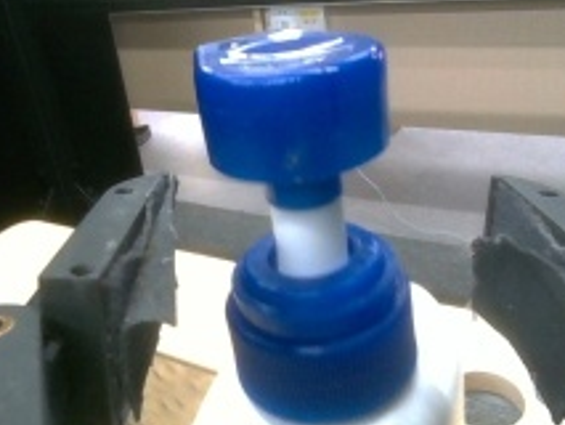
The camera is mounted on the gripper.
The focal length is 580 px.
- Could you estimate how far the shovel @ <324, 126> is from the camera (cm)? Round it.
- can't see any shovel
